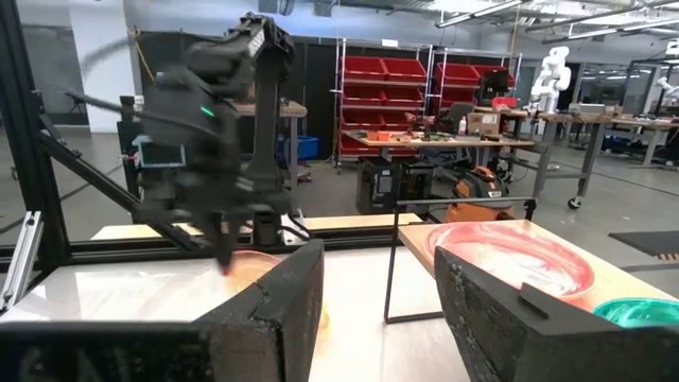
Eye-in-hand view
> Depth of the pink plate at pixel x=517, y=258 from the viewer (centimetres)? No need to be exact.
Looks like 36 cm.
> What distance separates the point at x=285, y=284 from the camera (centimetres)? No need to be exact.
It's 7 cm away.
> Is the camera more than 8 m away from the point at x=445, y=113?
nope
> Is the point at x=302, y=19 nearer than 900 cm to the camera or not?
yep
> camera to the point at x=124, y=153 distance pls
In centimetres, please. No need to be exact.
Close to 238 cm.
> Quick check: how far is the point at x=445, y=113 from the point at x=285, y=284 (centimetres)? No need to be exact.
My estimate is 372 cm.
